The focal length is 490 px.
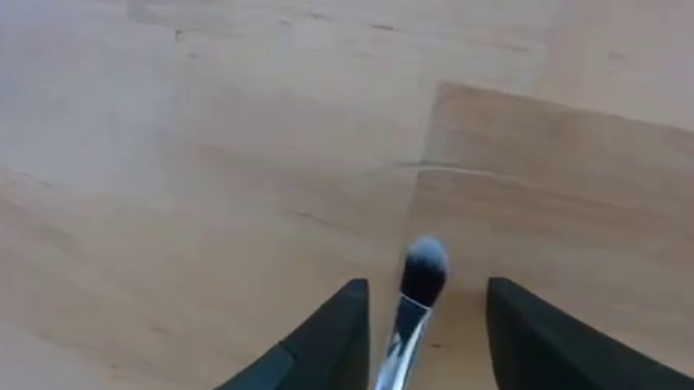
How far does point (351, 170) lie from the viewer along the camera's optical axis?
114mm

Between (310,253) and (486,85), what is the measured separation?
0.06 m

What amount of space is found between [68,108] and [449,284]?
105 mm

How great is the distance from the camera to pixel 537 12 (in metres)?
0.10

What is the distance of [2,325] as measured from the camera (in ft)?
0.50

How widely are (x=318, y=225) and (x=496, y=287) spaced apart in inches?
1.75

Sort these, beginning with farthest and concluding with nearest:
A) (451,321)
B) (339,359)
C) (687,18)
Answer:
(451,321) → (687,18) → (339,359)

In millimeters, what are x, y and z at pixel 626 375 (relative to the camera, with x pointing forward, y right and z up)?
(61, 37, -24)

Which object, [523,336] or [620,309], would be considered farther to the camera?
[620,309]

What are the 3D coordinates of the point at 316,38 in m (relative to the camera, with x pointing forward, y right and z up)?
(0.111, -0.006, 0.034)

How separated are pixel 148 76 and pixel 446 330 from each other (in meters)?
0.09

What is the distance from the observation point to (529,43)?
9.8 cm

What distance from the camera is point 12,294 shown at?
148 mm

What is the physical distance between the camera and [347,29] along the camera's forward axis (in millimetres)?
108

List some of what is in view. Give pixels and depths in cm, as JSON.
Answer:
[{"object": "brush", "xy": [404, 348], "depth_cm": 11.5}]

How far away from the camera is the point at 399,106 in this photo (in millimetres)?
108

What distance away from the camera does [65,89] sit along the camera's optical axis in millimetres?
131

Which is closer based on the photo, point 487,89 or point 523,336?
point 523,336
